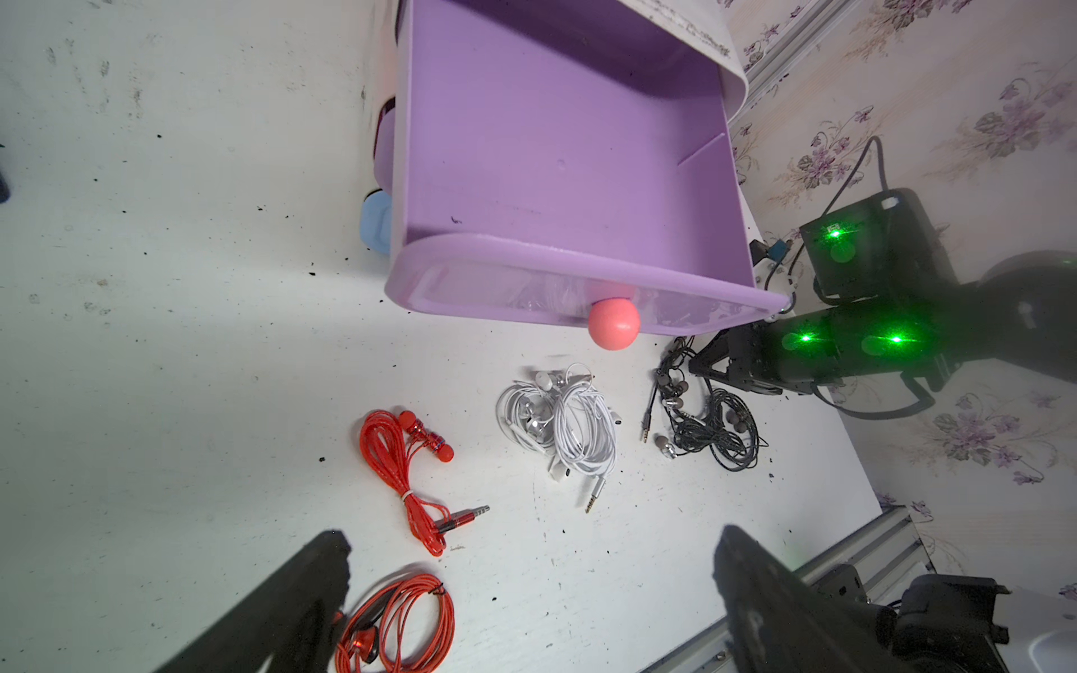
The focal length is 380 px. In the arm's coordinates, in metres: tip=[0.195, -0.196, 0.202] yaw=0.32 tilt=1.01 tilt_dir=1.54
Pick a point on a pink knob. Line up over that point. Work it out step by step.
Pink knob: pixel (615, 316)
Spot straight below the gripper: (388, 534)
Gap right in the image ≈ 0.051 m
Gap up in the image ≈ 0.082 m
Image right, in the arm's axes = (cos(yaw), sin(yaw)) = (cos(0.32), sin(0.32)) = (0.949, 0.315)
Image up, in the arm's axes = (-sin(yaw), cos(yaw)) = (-0.315, 0.949)
Move = gap right × image right + gap up × image up = 0.051 × (0.949, 0.315) + 0.082 × (-0.315, 0.949) = (0.023, 0.094) m
Target = tip + move = (0.195, -0.196) + (0.023, 0.094) = (0.218, -0.102) m
Distance to move = √(0.023² + 0.094²) = 0.097 m
Lined up already (within 0.02 m)? 0.097 ≥ 0.02, so no
